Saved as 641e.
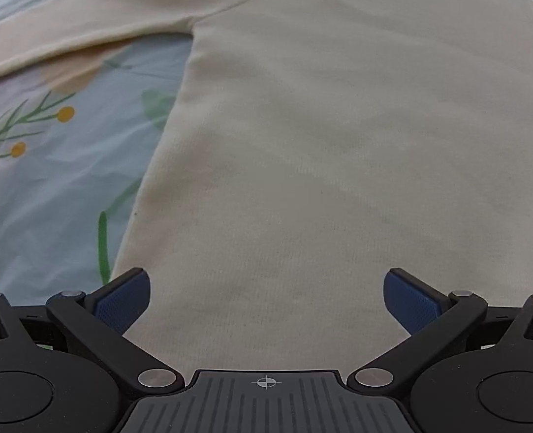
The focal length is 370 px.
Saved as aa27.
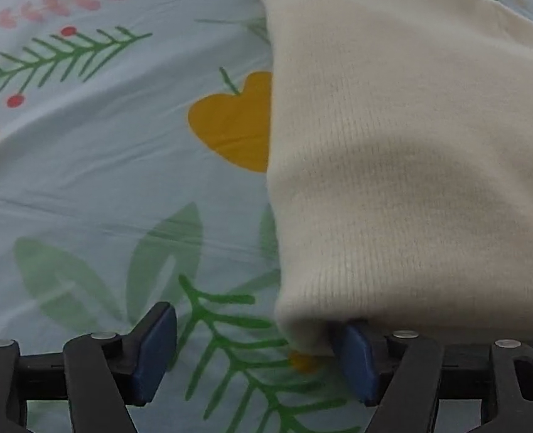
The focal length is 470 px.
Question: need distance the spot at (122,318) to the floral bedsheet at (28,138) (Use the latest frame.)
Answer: Around 101 millimetres

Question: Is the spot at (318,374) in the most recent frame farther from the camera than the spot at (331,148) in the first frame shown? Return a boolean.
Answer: False

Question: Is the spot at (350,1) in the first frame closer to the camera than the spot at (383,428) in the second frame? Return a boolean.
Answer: False

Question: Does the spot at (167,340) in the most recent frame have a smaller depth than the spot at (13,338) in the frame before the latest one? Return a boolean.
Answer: False

